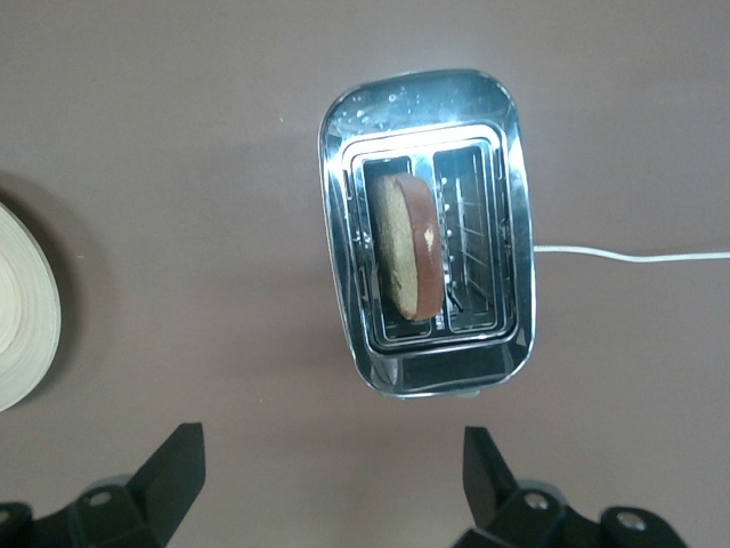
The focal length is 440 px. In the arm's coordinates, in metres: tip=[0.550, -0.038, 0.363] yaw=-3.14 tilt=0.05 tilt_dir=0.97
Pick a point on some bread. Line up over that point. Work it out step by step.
Bread: at (402, 202)
Where the gripper would land: (358, 314)
Gap right in the picture ≈ 0.032 m
Gap up in the picture ≈ 0.087 m
Picture right, in the arm's axes = (cos(yaw), sin(yaw)) = (cos(-3.14), sin(-3.14)) = (-1.000, -0.002)
Picture up, in the arm's axes = (-sin(yaw), cos(yaw)) = (0.002, -1.000)
Move = gap right × picture right + gap up × picture up = 0.032 × (-1.000, -0.002) + 0.087 × (0.002, -1.000) = (-0.032, -0.087) m
New position = tip + move = (0.550, -0.038) + (-0.032, -0.087) = (0.518, -0.125) m
Length of the move = √((-0.032)² + (-0.087)²) = 0.093 m
Lined up before the move (within 0.02 m)? 0.093 ≥ 0.02, so no
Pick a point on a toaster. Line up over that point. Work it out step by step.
Toaster: at (441, 126)
Where the gripper would land: (358, 314)
Gap right in the picture ≈ 0.062 m
Gap up in the picture ≈ 0.141 m
Picture right, in the arm's axes = (cos(yaw), sin(yaw)) = (cos(-3.14), sin(-3.14)) = (-1.000, -0.002)
Picture up, in the arm's axes = (-sin(yaw), cos(yaw)) = (0.002, -1.000)
Move = gap right × picture right + gap up × picture up = 0.062 × (-1.000, -0.002) + 0.141 × (0.002, -1.000) = (-0.062, -0.141) m
New position = tip + move = (0.550, -0.038) + (-0.062, -0.141) = (0.488, -0.179) m
Length of the move = √((-0.062)² + (-0.141)²) = 0.154 m
Lined up before the move (within 0.02 m)? 0.154 ≥ 0.02, so no
